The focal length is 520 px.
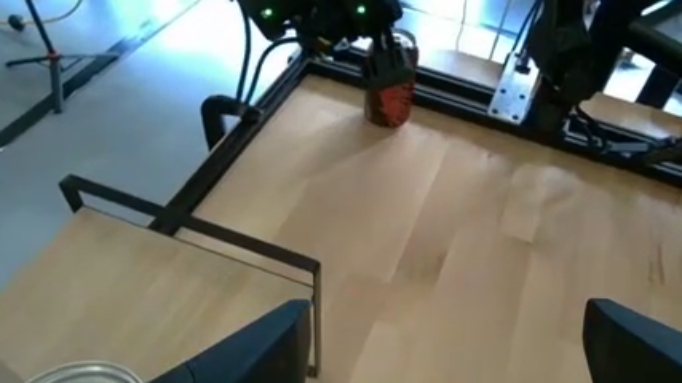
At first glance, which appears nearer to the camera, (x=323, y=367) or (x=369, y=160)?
(x=323, y=367)

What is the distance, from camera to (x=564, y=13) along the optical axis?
1.821 feet

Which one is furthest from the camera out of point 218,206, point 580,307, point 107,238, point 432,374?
point 218,206

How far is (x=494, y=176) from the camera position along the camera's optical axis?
0.68 metres

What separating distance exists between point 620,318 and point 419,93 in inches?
27.88

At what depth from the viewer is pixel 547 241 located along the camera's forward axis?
605mm

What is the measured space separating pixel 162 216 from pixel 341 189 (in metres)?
0.29

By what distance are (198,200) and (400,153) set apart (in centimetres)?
26.5

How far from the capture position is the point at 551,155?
71.5 centimetres

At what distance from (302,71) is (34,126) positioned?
1542 mm

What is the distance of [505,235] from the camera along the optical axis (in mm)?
610

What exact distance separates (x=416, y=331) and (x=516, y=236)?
0.612 ft

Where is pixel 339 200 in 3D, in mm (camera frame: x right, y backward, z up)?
(0, -639, -11)

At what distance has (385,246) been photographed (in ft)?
1.94

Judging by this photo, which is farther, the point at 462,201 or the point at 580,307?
the point at 462,201

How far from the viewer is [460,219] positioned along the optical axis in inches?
24.57

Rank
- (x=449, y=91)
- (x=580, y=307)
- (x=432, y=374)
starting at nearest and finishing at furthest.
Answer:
(x=432, y=374) → (x=580, y=307) → (x=449, y=91)

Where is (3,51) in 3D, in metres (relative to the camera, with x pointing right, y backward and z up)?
(-1.338, -2.249, 0.553)

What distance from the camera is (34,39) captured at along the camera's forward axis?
2.32 m

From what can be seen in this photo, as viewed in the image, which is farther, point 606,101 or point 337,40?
point 606,101

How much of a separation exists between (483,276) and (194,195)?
34.6cm

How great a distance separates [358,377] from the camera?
0.48 metres

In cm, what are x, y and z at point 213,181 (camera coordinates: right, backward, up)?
(-15.2, -64.4, 1.1)
